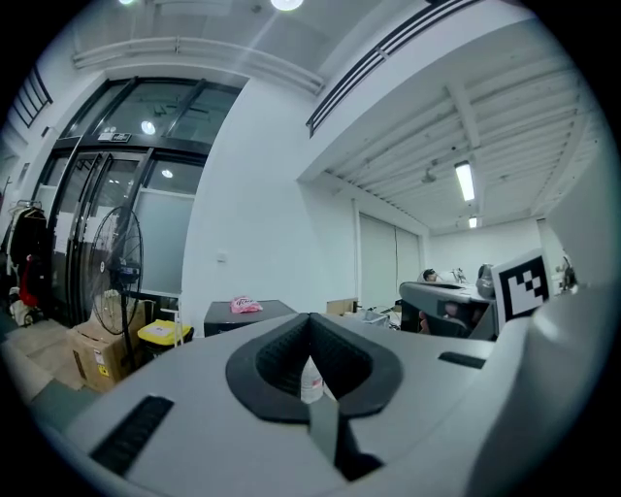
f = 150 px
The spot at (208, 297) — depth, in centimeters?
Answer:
124.3 centimeters
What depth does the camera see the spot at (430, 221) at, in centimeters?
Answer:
397.7 centimeters
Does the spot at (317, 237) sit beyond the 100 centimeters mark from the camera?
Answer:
yes
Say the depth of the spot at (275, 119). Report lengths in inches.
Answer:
75.0 inches
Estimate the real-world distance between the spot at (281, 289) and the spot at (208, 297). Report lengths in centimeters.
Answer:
80.1 centimeters
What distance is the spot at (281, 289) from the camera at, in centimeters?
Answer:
165.7 centimeters
